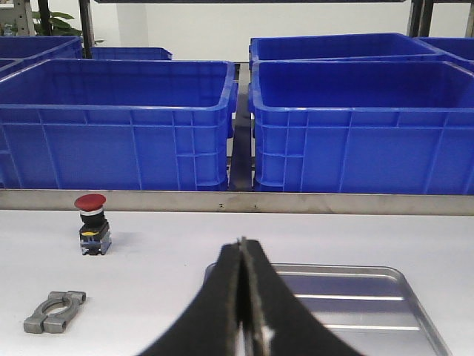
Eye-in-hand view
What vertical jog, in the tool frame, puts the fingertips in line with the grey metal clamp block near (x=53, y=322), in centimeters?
Down 19.5 centimeters.
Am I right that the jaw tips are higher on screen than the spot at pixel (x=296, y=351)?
Yes.
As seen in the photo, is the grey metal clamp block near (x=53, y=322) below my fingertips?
Yes.
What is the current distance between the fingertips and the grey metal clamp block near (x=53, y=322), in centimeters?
About 32.5 centimeters.
